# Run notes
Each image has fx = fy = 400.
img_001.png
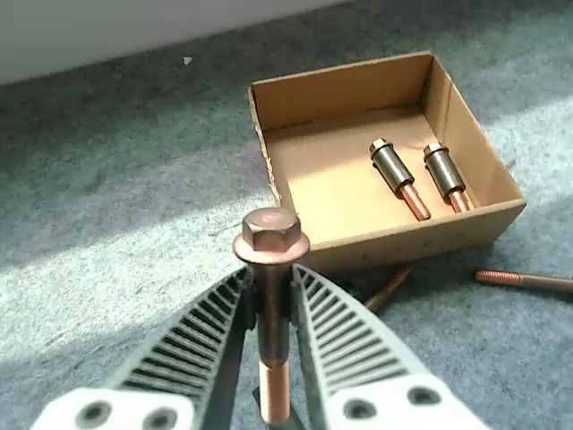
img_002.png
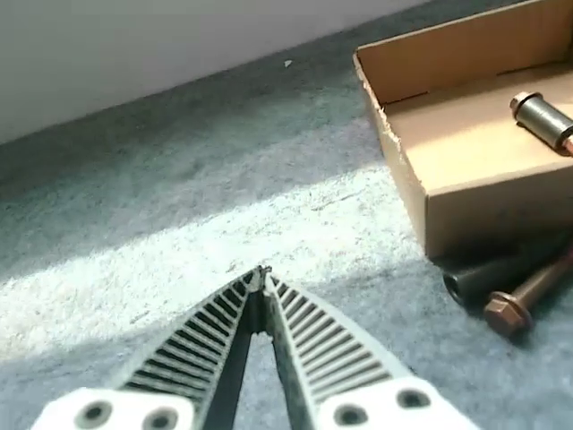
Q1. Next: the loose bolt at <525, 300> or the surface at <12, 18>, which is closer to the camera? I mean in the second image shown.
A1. Should be the loose bolt at <525, 300>.

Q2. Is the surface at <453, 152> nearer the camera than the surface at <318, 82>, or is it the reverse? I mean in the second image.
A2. The surface at <453, 152>, I think.

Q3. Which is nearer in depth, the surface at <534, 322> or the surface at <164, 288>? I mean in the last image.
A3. Pretty sure it's the surface at <534, 322>.

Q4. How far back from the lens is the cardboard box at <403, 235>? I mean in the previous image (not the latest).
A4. The depth is 25.3 centimetres.

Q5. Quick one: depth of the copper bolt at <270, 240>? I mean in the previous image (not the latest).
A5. It's 11.7 centimetres away.

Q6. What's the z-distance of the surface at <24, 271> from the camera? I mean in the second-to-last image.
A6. Looks like 30.2 centimetres.

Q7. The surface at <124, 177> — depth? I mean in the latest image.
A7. Approximately 34.3 centimetres.

